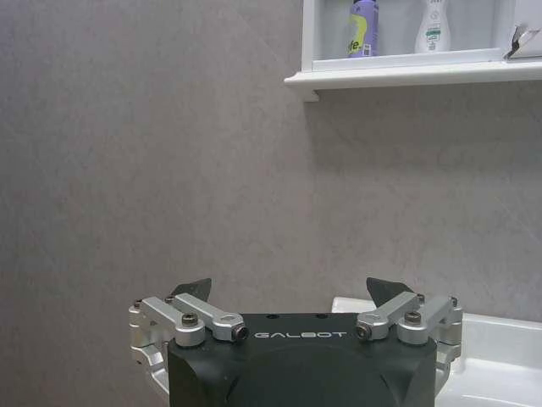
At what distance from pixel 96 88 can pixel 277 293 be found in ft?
2.029

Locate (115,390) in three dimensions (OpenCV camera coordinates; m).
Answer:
(-0.407, 0.473, 0.854)

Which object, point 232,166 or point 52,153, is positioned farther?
point 52,153

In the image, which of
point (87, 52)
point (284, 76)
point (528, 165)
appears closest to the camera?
point (528, 165)

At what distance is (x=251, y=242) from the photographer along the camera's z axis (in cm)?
68.3

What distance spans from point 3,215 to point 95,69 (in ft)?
1.613

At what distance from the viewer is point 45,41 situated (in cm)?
79.1

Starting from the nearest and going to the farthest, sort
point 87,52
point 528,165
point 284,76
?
point 528,165, point 284,76, point 87,52

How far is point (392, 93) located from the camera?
0.568 meters

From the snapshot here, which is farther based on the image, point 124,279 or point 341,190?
point 124,279

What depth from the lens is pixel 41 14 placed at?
78.6 centimetres

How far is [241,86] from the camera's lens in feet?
2.155

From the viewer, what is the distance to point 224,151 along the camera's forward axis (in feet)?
2.234

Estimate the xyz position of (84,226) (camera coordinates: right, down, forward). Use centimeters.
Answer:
(-46.6, 4.7, 81.8)

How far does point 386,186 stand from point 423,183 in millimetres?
61

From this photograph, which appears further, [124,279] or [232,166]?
[124,279]

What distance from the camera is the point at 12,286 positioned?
92.2 cm

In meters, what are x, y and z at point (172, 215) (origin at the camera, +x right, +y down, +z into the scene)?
(-0.222, 0.017, 0.737)

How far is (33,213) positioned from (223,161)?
56.8 centimetres

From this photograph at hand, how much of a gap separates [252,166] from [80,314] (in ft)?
2.009

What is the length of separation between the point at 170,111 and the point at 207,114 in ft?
0.295

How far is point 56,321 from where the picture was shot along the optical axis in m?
0.887

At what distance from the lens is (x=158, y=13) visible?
2.277 feet
